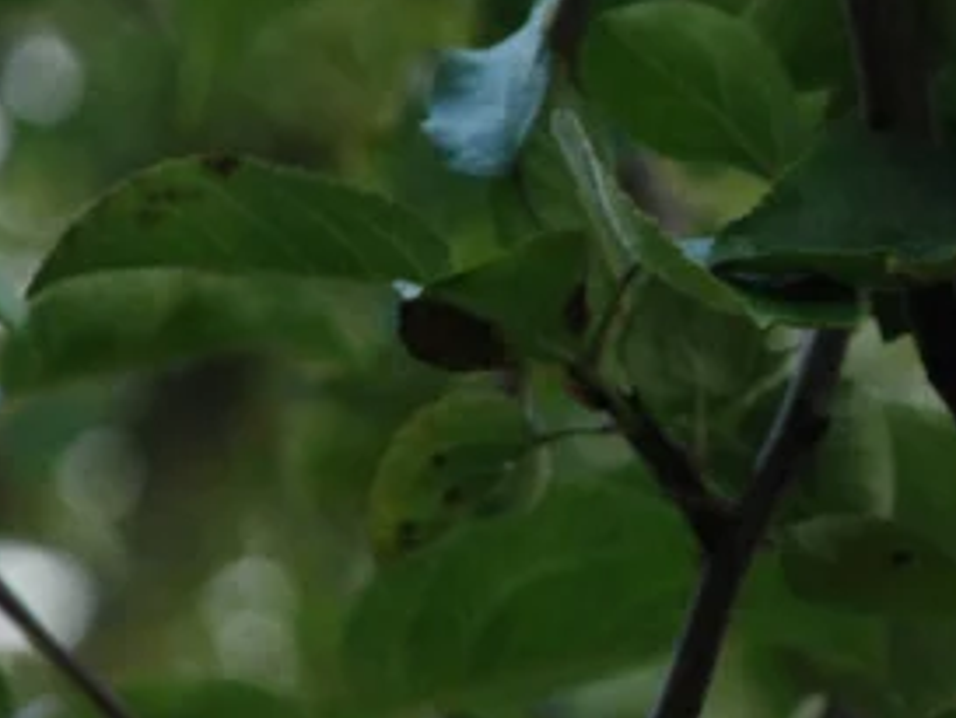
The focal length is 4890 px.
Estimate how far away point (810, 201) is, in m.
0.779
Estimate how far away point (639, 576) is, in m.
0.999
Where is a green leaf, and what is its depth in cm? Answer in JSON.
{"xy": [243, 225], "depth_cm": 84.0}
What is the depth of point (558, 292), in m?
0.803
